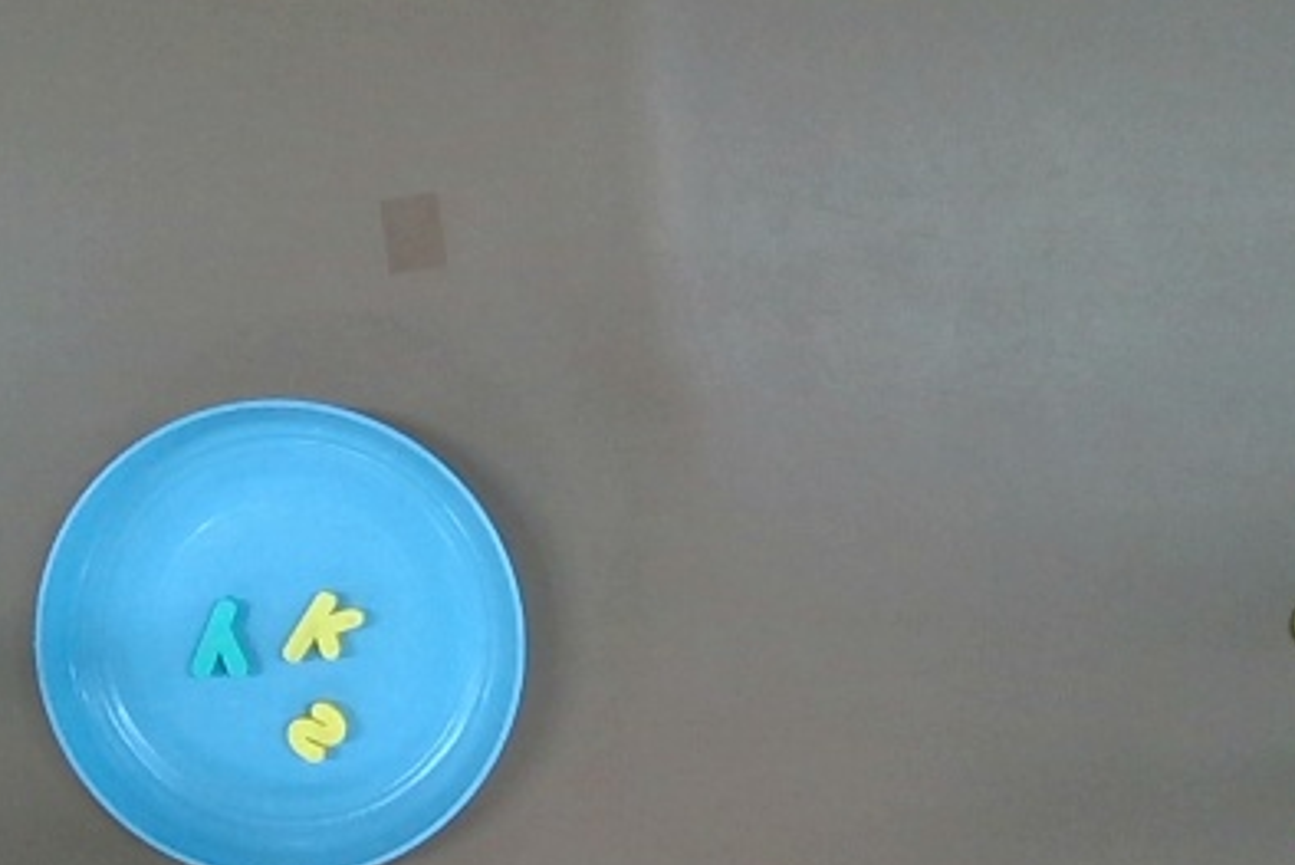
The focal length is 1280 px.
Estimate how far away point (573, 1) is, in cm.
51.2
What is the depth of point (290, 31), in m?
0.513
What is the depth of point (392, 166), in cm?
51.9
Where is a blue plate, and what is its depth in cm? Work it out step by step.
Position in the image: (261, 508)
Opposite edges: (37, 641), (524, 641)
Size in pixels = 524 - 37 = 487 px
True size: about 19.6 cm
Distance from the camera = focal length * true size / size in pixels = 1280 * 19.6 / 487 = 51.5 cm
